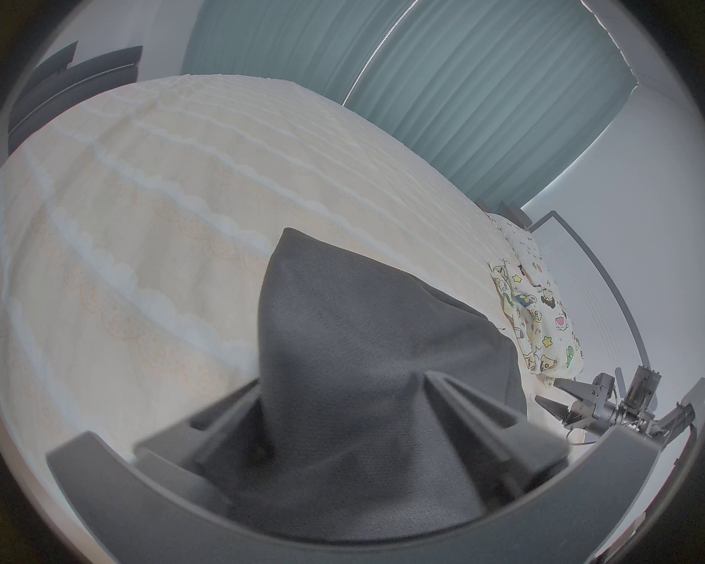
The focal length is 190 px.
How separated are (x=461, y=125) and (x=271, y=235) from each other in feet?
5.359

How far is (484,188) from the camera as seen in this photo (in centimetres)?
133.0

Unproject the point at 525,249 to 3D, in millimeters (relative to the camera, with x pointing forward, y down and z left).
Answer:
(837, -187, -996)

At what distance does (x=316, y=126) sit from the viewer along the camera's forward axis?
1.125ft

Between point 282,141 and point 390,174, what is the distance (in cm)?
23.9

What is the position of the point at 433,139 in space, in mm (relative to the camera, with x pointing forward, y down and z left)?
(1138, -1052, -614)

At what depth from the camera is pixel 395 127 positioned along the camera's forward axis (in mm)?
1132

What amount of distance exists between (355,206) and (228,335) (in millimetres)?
197

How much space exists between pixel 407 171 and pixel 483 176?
131.6 centimetres

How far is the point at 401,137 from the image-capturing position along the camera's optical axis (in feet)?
3.852

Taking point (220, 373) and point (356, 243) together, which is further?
point (356, 243)

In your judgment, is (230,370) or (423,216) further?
(423,216)

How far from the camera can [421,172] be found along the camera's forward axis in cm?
62.9

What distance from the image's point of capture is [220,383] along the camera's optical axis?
76 millimetres

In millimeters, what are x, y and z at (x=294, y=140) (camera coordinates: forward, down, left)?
(254, -226, 90)

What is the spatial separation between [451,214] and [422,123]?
1132mm

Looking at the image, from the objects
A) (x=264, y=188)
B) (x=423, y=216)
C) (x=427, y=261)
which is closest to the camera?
(x=264, y=188)

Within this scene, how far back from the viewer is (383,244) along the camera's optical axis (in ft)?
0.697

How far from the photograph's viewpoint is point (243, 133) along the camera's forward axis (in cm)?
19.7

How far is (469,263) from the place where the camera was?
347 millimetres

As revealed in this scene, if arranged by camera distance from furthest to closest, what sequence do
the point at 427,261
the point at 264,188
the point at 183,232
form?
the point at 427,261 > the point at 264,188 > the point at 183,232

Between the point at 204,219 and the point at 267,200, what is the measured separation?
6.0 centimetres

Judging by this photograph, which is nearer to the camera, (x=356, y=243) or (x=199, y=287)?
(x=199, y=287)
